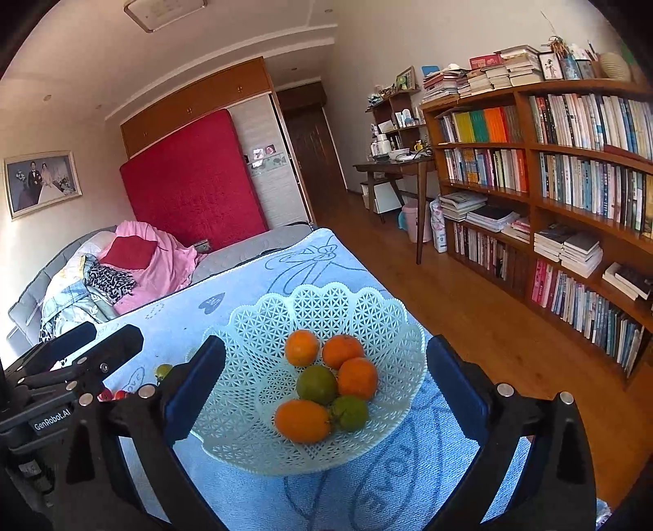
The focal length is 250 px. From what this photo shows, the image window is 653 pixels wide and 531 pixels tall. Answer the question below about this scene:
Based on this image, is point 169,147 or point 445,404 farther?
point 169,147

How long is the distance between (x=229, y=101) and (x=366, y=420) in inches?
145.74

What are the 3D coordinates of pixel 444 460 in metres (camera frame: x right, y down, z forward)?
(0.085, 0.135, 0.122)

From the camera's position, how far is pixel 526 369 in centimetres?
73.3

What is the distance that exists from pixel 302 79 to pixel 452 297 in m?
4.686

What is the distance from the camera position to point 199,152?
2638 millimetres

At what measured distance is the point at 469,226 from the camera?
1.398 meters

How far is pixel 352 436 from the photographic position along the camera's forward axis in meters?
0.152

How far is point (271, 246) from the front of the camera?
187.4 cm

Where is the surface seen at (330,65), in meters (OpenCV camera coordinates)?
(0.115, -3.364, 3.179)

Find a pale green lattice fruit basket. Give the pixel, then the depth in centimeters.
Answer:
(253, 323), 27.9 centimeters

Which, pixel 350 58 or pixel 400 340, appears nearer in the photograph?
pixel 400 340

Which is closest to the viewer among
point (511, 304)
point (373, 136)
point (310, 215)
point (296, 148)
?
point (511, 304)

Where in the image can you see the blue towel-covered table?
(253, 503)

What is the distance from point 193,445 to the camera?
7.14 inches

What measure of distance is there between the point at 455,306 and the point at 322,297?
123.4 centimetres

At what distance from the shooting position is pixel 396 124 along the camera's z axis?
2.087 meters

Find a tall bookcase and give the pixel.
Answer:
(571, 204)

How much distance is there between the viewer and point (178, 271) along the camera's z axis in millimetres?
1780

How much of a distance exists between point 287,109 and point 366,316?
5.121 meters
